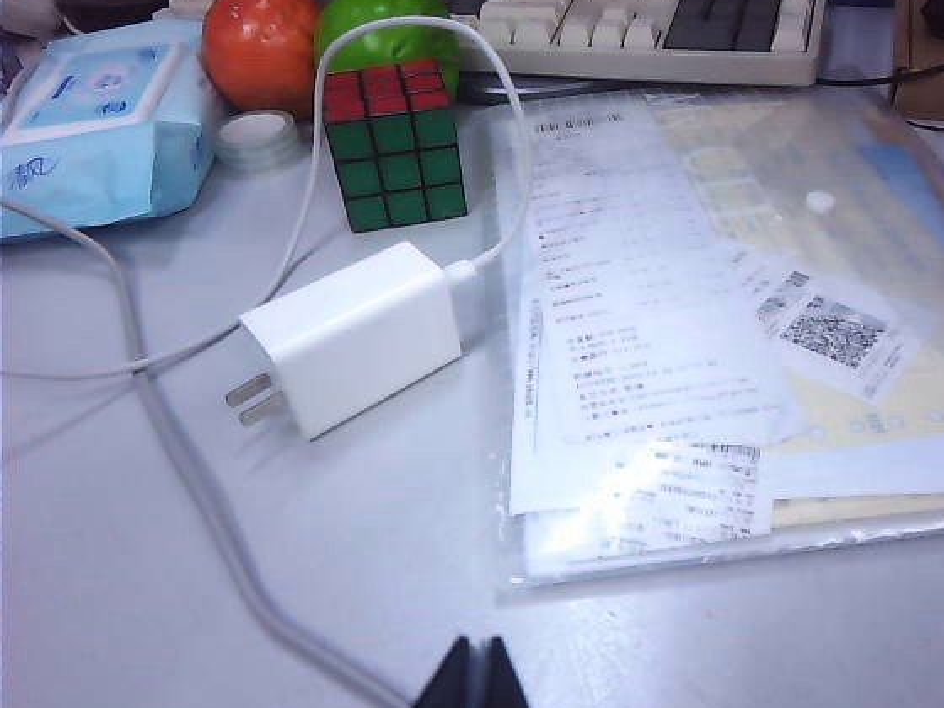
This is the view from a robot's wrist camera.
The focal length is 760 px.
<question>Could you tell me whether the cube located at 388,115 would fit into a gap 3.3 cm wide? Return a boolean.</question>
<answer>False</answer>
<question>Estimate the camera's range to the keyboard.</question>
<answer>Approximately 46.4 cm.</answer>
